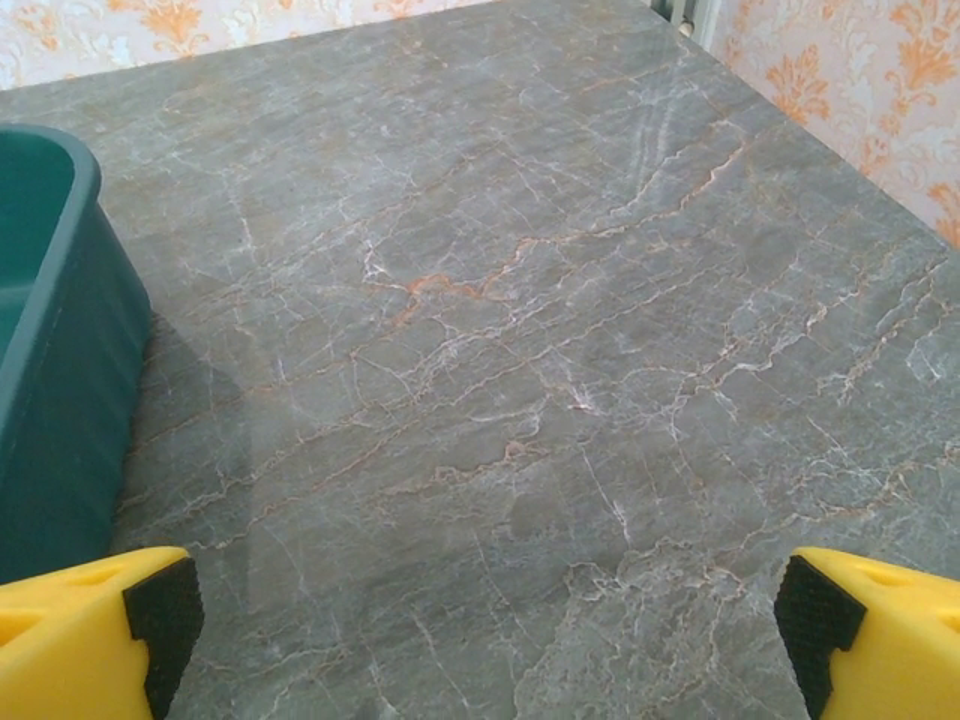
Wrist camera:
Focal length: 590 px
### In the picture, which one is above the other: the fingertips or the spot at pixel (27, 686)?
the fingertips

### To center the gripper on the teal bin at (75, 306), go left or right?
left

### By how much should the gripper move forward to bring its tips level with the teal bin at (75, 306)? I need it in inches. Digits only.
3.2

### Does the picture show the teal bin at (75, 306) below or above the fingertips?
above

